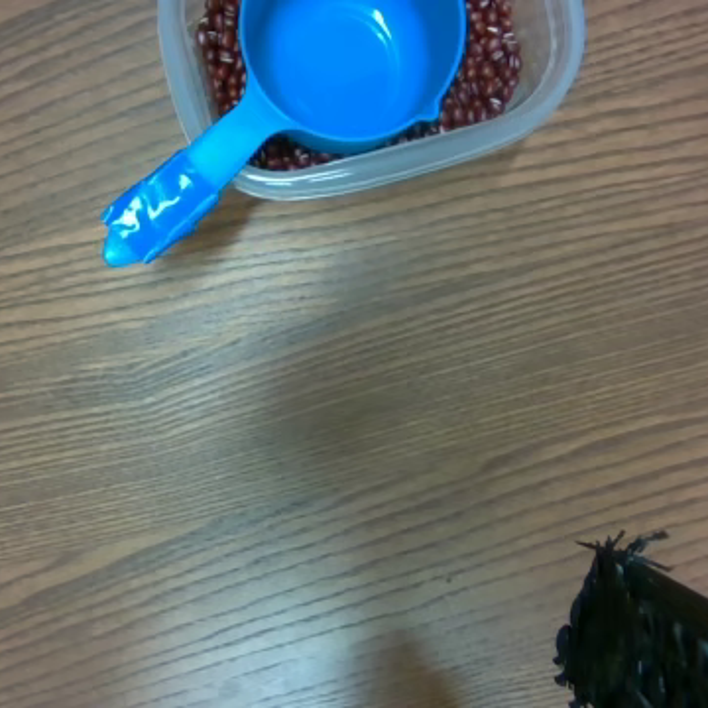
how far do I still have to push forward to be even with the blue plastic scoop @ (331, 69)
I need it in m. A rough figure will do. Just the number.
0.22

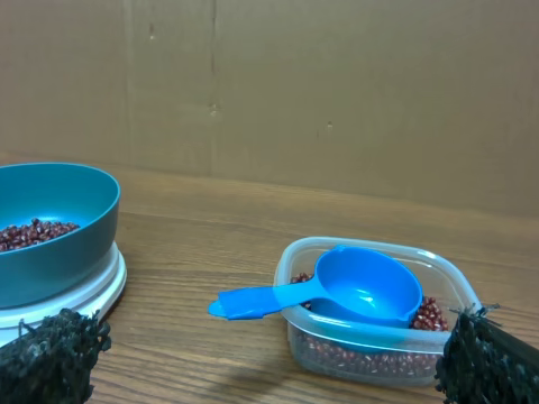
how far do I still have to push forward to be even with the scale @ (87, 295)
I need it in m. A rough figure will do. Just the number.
0.17

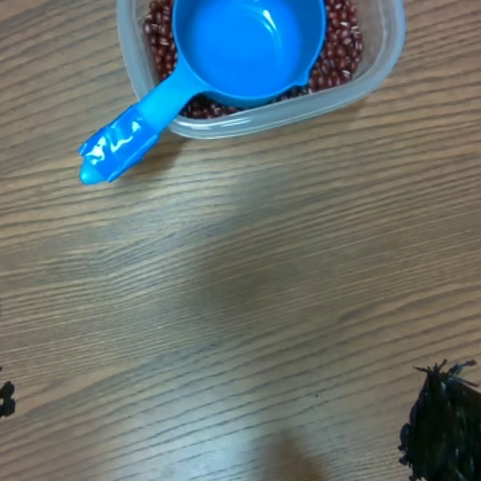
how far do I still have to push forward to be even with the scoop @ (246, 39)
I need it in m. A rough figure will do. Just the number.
0.23

